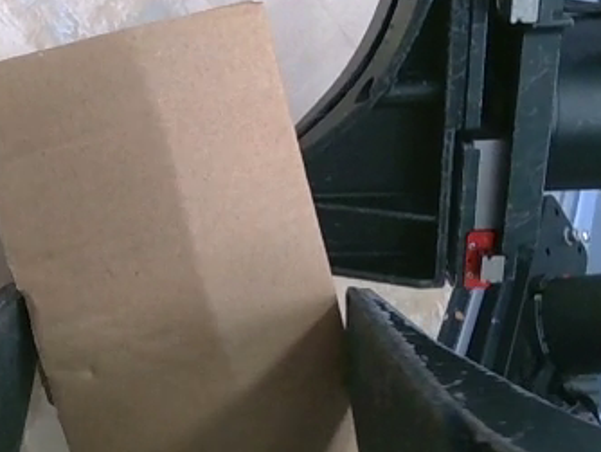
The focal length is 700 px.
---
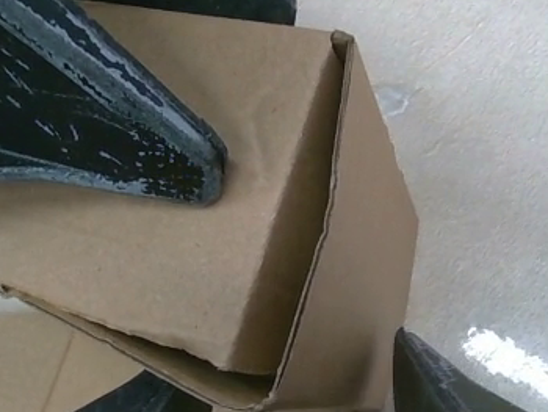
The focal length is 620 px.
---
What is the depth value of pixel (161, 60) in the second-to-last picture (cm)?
Approximately 12.4cm.
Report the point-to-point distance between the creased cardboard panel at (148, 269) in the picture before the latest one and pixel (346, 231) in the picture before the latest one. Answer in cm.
Approximately 11.0cm.
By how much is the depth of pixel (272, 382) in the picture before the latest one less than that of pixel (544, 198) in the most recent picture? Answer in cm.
4.5cm.
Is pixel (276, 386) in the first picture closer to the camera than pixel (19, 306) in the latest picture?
Yep.
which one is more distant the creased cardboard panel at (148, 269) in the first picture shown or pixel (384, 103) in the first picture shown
Pixel (384, 103) in the first picture shown.
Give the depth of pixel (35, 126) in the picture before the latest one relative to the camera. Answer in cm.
Approximately 11.9cm.
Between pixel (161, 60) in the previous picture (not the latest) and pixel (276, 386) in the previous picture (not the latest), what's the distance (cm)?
Approximately 6.5cm.
